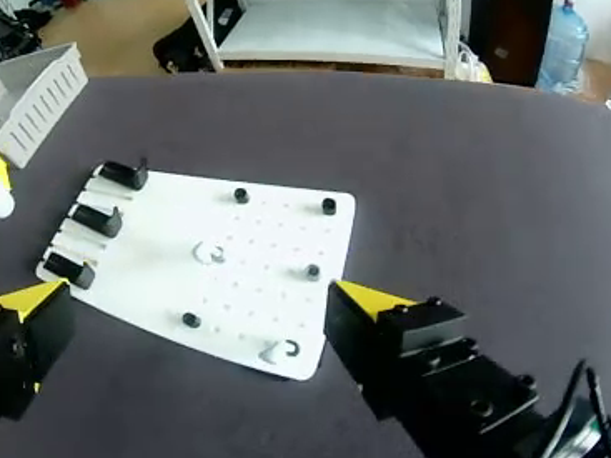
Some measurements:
[request] what is distance of the board @ (247, 300) to the camera
In cm, please. Tell me briefly.
[reply] From the lens, the board @ (247, 300) is about 27.1 cm away.
[request] how far apart the point at (195, 430) and the board @ (247, 300)
In cm, please. Answer in a sentence.
[reply] The real-world distance between the point at (195, 430) and the board @ (247, 300) is approximately 11.2 cm.
[request] Between the point at (85, 427) and the point at (220, 59), which is at greater depth? Answer in a sentence.
[reply] Of the point at (85, 427) and the point at (220, 59), the one sitting further away is the point at (220, 59).
[request] Give the depth of the point at (195, 430) relative to the camera. In cm, please. Answer in a sentence.
[reply] From where the picture was taken, the point at (195, 430) is about 22.6 cm away.
[request] Would you say the point at (420, 197) lies more than 40 cm from where the camera is?
[reply] nope
